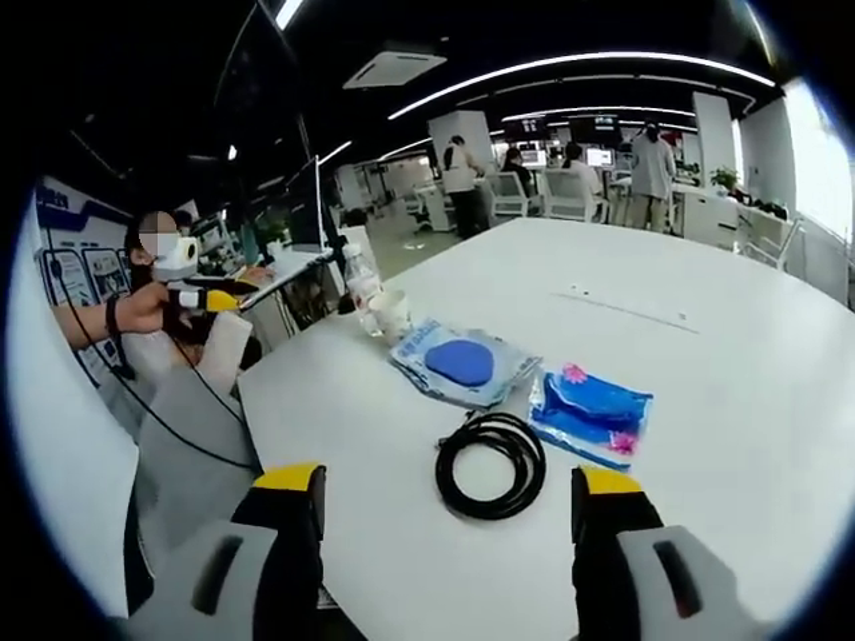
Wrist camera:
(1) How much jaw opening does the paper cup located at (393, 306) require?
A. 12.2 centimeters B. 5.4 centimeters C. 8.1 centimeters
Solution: B
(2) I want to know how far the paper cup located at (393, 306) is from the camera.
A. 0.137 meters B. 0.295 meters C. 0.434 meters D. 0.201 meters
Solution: C
